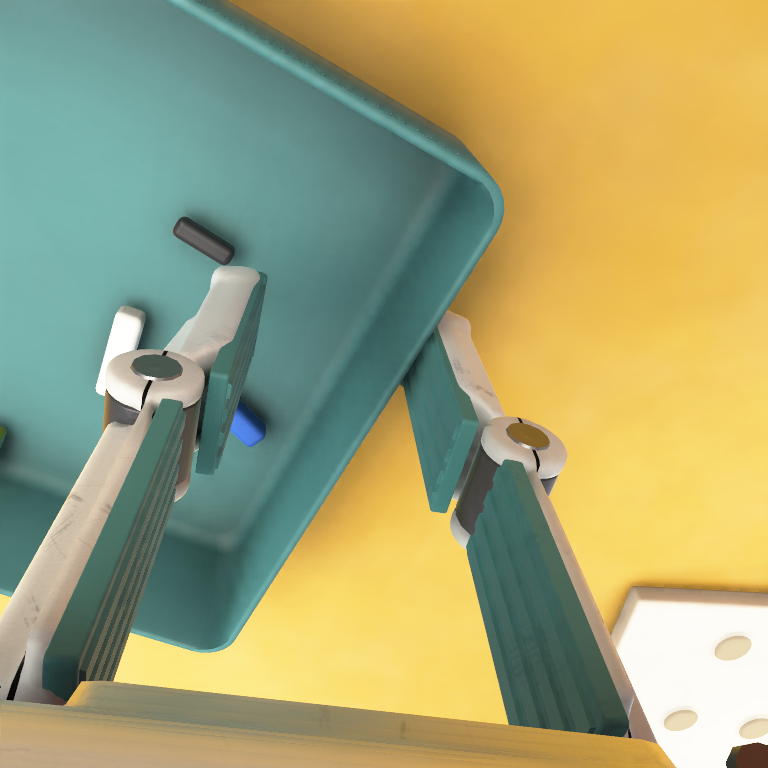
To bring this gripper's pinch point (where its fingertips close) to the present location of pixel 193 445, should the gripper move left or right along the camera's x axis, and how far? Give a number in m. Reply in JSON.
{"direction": "left", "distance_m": 0.024}

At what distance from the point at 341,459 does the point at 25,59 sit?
5.14 inches

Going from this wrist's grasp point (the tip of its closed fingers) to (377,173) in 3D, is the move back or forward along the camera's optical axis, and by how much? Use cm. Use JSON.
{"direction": "forward", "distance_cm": 2.3}

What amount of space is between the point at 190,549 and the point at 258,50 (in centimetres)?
17.6

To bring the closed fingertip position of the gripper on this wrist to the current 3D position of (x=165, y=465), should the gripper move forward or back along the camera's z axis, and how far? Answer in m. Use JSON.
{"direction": "back", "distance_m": 0.067}

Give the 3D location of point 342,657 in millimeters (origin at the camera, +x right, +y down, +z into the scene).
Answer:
(-18, 119, 298)

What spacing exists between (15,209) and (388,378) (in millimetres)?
116

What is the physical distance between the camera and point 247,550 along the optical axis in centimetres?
24.3

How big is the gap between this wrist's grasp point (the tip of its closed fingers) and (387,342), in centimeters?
2.4

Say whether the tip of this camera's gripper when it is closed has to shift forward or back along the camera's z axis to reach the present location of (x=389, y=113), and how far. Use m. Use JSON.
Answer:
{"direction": "back", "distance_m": 0.025}

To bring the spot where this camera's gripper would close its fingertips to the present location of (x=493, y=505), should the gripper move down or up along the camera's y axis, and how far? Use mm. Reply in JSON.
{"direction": "down", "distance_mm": 28}

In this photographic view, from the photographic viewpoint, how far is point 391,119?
14.3 centimetres

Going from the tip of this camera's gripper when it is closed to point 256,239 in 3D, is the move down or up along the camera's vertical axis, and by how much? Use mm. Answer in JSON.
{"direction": "up", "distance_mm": 37}

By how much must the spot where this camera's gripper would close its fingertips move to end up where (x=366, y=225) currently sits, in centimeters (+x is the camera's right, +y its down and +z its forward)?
(0.7, -4.1, 3.0)

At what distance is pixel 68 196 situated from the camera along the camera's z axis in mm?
192

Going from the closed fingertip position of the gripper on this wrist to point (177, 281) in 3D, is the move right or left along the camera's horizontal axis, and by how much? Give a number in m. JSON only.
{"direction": "left", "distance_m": 0.050}

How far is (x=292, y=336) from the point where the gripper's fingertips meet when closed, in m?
0.05

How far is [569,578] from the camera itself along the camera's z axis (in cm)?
10.2

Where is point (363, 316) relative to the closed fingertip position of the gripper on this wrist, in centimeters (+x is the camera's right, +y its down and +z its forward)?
(0.5, -1.5, 4.3)

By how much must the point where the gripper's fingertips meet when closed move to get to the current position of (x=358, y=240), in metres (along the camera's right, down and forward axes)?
(0.004, -0.037, 0.032)
